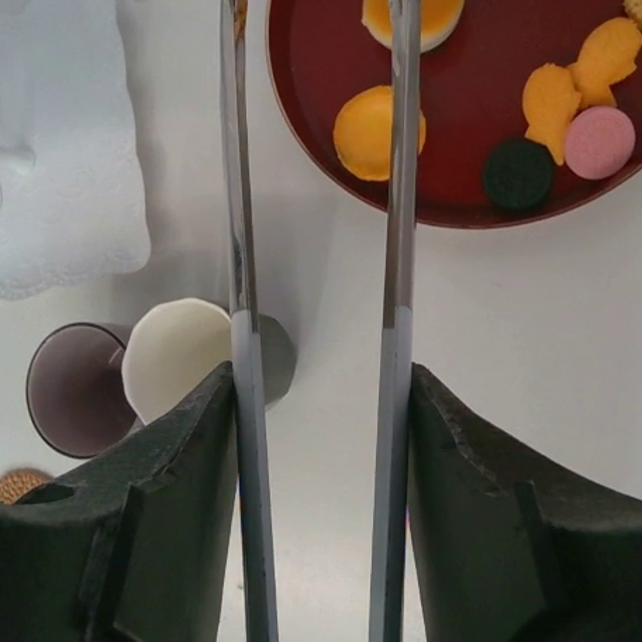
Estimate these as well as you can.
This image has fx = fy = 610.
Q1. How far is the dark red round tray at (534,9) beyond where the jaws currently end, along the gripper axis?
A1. 33.2 cm.

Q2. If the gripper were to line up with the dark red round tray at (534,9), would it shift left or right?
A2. Right.

